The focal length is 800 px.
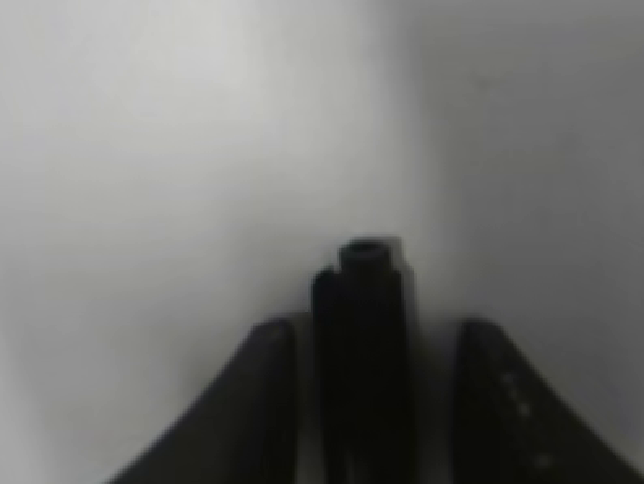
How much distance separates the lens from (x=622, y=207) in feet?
0.370

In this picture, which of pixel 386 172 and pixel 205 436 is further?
pixel 386 172

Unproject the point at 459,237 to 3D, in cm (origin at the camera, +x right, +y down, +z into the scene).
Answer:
(2.0, -0.1, 11.6)

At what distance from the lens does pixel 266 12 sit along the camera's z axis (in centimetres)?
10.9

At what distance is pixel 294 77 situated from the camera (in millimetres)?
111

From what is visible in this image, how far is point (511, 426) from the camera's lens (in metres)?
0.089

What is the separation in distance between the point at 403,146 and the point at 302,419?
4.5 centimetres

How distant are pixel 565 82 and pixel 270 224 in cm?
4.7

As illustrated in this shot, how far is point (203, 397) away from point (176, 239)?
0.031m

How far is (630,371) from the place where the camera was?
0.396 ft

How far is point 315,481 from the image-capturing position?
12.8 cm

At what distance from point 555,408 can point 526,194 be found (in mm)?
33

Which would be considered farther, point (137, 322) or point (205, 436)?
point (137, 322)

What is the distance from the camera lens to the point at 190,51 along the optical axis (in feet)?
0.366

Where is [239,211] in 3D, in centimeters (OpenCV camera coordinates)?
(-1.2, -0.4, 11.8)

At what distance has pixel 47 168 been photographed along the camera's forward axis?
11.9 centimetres

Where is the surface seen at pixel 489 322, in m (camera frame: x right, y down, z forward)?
(0.025, 0.012, 0.118)

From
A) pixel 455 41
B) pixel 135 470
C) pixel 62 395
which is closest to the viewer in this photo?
pixel 135 470

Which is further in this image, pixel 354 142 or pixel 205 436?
pixel 354 142

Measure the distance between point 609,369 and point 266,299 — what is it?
0.052 meters

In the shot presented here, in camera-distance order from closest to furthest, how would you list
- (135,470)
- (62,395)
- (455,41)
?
(135,470), (455,41), (62,395)

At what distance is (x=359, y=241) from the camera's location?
0.118 metres

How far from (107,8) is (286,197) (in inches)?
1.43
